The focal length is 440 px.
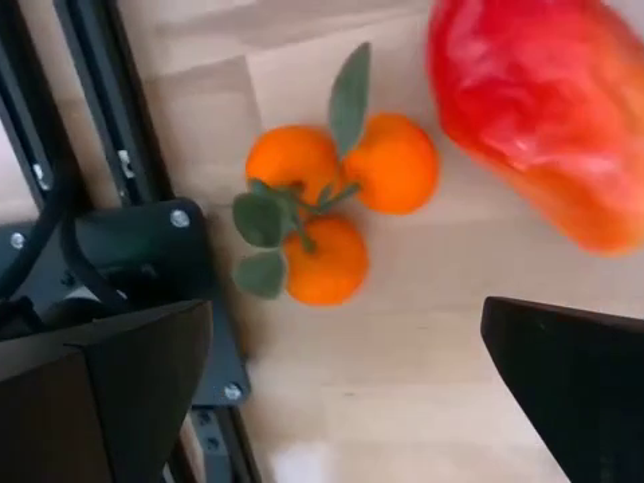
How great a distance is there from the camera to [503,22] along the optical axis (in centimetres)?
13.8

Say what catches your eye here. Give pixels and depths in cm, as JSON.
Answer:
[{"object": "red-yellow mango", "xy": [561, 122], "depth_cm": 14.2}]

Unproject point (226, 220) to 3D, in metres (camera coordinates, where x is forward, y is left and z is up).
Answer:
(0.237, 0.053, 0.011)

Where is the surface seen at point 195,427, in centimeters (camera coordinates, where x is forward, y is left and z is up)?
(27.4, 8.2, -12.0)

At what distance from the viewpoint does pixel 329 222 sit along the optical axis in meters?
0.206

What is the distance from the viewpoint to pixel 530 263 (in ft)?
0.706

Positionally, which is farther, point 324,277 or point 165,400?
point 324,277

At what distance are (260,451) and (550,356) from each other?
10.51 inches

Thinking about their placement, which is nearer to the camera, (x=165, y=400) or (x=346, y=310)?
(x=165, y=400)

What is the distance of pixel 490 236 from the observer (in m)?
0.214

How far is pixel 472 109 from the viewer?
15.0 centimetres

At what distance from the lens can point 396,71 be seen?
0.633 ft

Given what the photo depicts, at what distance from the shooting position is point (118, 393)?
69 mm

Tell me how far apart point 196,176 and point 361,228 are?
3.62 inches

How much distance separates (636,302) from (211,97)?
0.228 meters

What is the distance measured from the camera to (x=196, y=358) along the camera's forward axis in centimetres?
9.8

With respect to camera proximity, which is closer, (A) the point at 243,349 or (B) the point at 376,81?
(B) the point at 376,81

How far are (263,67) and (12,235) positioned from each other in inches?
6.45
